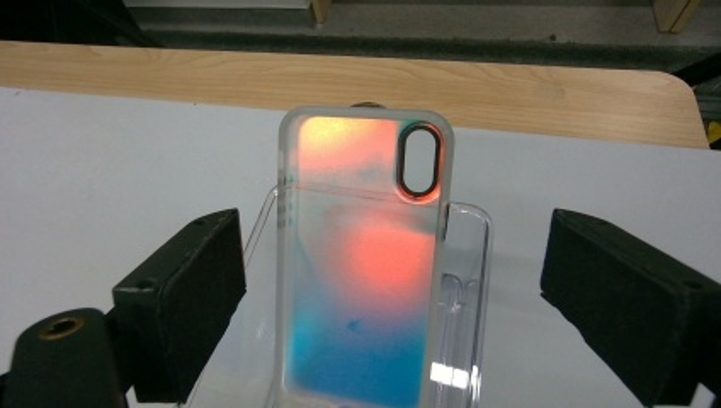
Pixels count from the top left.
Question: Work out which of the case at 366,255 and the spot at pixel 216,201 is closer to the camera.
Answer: The case at 366,255, I think.

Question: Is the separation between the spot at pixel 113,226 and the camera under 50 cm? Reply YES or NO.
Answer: YES

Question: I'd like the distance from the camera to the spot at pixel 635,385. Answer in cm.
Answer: Somewhere near 7 cm.

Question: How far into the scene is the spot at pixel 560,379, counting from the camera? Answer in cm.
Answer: 18 cm.

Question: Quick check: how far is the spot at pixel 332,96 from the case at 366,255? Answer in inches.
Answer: It's about 8 in.

